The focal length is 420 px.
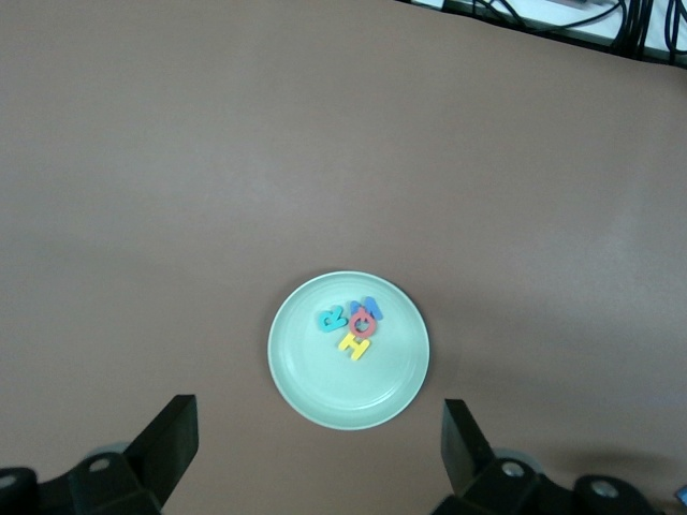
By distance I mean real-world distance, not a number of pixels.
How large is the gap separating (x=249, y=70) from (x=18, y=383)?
529 millimetres

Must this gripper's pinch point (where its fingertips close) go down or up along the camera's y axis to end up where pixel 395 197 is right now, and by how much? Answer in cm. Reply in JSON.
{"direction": "up", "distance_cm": 14.4}

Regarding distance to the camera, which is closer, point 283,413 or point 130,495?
point 130,495

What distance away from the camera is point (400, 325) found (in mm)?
529

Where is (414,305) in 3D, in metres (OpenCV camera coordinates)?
(0.087, 0.055, 0.534)

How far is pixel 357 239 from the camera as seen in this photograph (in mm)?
535

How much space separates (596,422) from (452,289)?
0.824 feet

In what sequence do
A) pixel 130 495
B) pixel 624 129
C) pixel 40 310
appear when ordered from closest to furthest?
pixel 130 495
pixel 624 129
pixel 40 310

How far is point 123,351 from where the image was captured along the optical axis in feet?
1.831

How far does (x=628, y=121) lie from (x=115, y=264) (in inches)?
26.92

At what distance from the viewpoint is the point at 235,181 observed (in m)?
0.541

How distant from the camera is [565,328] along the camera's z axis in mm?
525

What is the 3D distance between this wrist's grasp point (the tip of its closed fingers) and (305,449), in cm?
43.0

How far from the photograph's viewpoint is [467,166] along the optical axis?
52.3cm

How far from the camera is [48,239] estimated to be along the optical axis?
0.558 meters

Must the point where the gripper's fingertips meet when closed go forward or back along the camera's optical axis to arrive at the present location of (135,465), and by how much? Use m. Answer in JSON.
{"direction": "back", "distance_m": 0.050}

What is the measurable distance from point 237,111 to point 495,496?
0.537m

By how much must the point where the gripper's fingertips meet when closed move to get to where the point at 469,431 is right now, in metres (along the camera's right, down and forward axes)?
(0.047, -0.011, -0.040)

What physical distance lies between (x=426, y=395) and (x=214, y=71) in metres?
0.503

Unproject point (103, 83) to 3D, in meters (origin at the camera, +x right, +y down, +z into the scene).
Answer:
(-0.322, -0.237, 0.545)

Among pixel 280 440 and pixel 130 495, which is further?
pixel 280 440

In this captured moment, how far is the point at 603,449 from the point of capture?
1.733 ft

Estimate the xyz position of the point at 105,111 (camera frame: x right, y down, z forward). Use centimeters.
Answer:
(-32.0, -20.0, 54.7)

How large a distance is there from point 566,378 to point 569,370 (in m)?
0.010

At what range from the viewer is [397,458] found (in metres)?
0.543

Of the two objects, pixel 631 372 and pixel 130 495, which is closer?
pixel 130 495

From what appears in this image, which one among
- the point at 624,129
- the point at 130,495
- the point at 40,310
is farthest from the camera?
the point at 40,310
